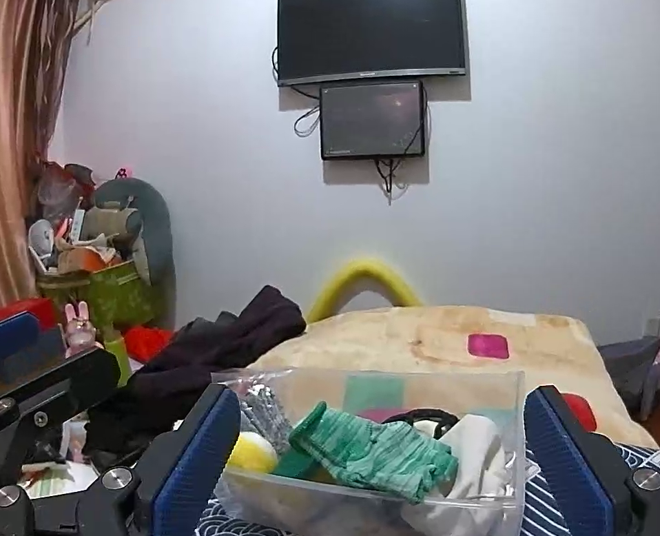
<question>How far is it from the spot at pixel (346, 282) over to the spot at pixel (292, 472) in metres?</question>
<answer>1.44 m</answer>
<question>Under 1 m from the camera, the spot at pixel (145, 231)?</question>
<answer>no</answer>
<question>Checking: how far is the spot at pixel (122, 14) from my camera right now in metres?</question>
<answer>1.74 m</answer>
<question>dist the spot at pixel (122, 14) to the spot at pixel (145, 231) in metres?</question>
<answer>1.18 m</answer>
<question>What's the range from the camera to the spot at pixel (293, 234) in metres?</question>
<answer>1.76 m</answer>
